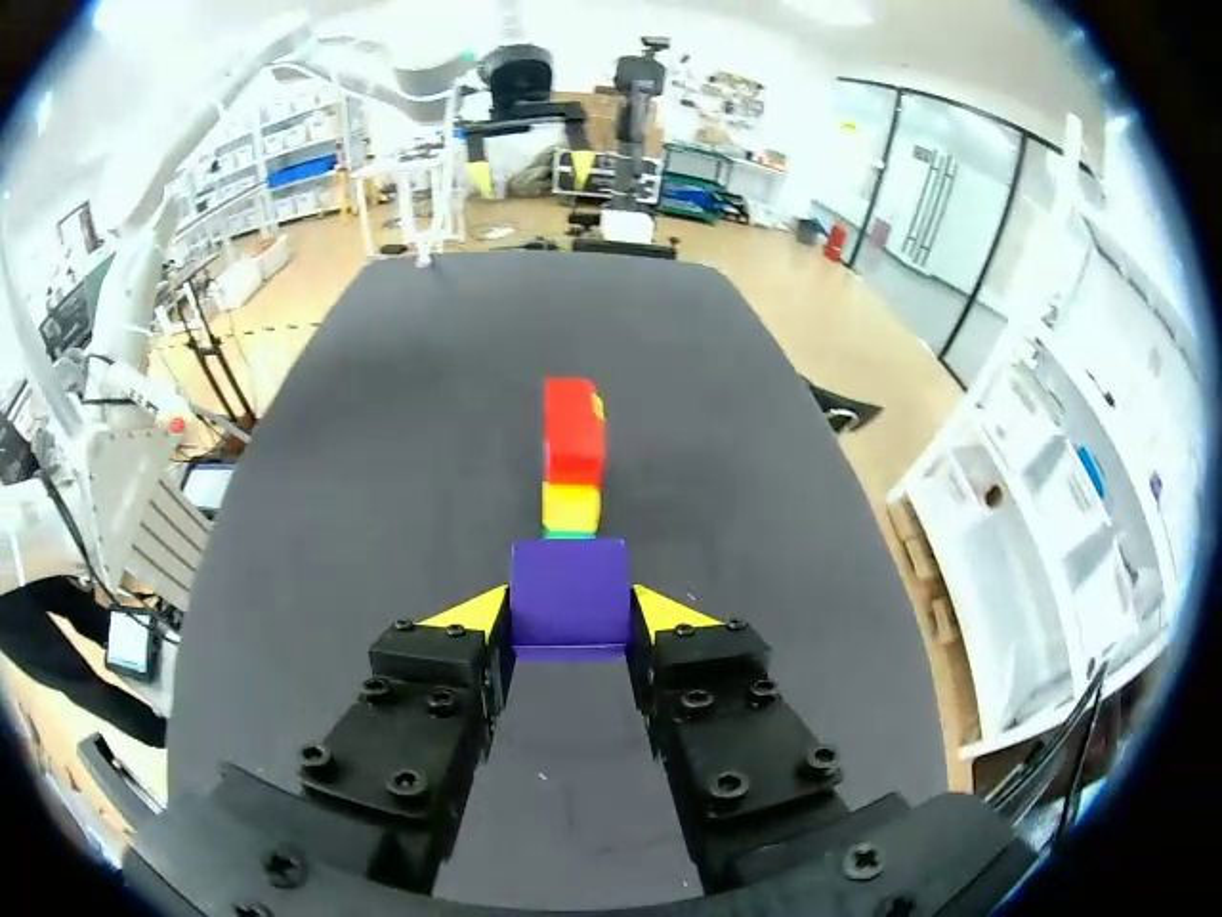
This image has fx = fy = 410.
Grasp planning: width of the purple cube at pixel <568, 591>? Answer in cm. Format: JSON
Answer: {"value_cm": 3.3}
